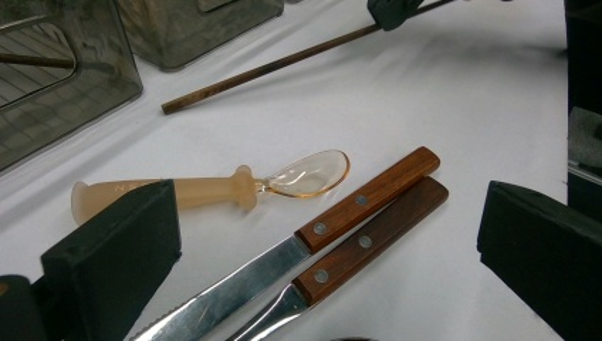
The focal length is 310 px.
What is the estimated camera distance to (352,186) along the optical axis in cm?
17.5

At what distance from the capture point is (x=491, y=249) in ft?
0.258

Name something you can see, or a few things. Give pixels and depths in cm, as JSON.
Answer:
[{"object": "dark brown chopstick", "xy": [270, 67], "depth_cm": 22.5}, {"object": "small translucent peach spoon", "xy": [213, 188], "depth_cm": 15.1}]

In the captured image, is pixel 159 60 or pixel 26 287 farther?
pixel 159 60

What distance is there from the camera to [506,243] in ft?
0.245

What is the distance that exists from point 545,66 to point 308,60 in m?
0.235

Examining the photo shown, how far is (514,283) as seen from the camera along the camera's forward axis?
0.074 metres

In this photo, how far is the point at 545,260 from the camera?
0.066 meters

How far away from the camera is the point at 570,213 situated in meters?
0.065

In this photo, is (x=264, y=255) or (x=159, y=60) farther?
(x=159, y=60)

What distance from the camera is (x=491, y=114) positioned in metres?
0.237

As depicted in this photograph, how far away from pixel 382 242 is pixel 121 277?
0.111 meters

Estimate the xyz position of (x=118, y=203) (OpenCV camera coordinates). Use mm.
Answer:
(-41, 7, 69)

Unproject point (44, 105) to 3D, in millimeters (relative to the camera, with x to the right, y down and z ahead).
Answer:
(-132, -33, 157)

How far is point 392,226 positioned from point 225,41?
20.4 cm

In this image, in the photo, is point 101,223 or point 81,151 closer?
point 101,223

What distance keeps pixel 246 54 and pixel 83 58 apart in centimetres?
12.2

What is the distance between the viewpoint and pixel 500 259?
7.7 centimetres
